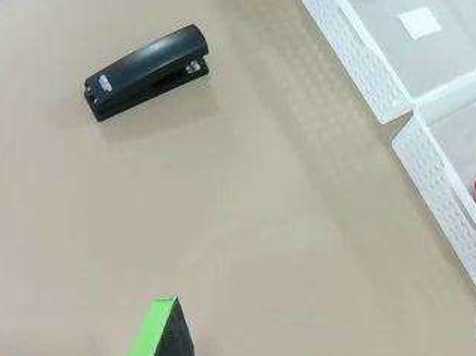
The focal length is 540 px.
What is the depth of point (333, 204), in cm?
51.4
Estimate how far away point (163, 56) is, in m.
0.465
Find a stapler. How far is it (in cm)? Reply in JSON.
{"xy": [150, 72], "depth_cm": 46.2}
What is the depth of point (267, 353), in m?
0.442
